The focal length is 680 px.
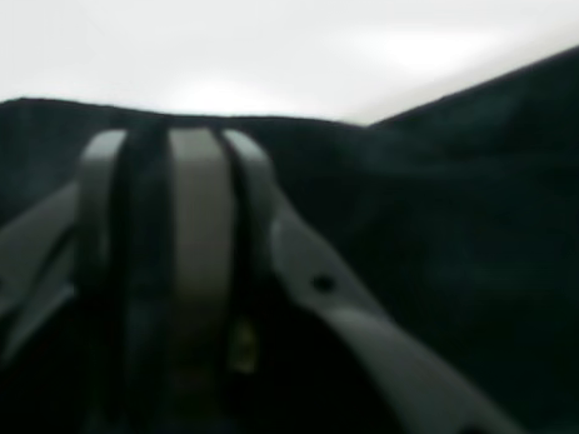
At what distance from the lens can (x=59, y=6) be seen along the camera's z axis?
16.5cm

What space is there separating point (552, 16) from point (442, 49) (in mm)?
25

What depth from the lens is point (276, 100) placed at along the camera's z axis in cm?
16.6

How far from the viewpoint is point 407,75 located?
16.7 cm

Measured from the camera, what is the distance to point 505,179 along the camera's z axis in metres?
0.151

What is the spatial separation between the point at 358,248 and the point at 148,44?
2.84 inches

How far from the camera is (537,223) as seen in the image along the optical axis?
0.150 m

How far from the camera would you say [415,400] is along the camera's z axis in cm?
7.0

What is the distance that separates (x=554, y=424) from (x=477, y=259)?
1.43 inches

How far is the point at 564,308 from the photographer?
14.8 centimetres

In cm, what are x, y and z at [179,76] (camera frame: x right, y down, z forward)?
(-2.8, -3.4, 16.5)

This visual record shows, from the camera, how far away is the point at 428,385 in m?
0.073

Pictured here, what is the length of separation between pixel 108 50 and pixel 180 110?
0.024 meters

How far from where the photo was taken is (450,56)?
0.167 m

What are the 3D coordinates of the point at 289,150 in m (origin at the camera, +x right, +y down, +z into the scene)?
(-0.001, -0.014, 0.146)

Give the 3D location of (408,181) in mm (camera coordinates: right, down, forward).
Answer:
(23, -7, 147)
